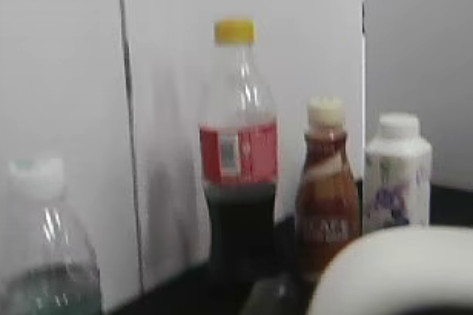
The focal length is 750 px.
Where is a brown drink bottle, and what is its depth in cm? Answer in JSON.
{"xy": [326, 192], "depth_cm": 63.4}
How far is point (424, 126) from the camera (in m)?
0.891
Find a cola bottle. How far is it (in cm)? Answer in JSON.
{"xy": [238, 160], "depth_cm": 57.5}
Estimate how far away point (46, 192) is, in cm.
43.6
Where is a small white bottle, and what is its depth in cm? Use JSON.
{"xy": [396, 175], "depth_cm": 71.1}
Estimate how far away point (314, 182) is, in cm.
63.7
